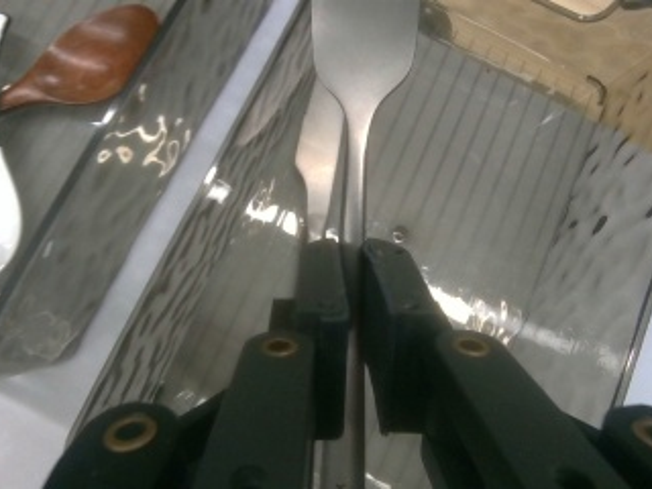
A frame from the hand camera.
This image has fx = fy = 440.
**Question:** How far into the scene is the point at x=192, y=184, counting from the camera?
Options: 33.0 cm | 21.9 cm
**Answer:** 21.9 cm

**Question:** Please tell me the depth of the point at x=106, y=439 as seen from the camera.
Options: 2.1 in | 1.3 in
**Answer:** 2.1 in

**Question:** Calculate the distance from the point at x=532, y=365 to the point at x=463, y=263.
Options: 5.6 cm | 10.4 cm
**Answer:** 5.6 cm

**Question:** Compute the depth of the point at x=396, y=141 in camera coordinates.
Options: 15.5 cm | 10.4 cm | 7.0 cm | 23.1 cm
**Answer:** 23.1 cm

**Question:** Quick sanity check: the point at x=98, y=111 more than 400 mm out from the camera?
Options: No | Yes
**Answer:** No

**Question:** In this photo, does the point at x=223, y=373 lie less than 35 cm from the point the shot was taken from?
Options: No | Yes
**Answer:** Yes

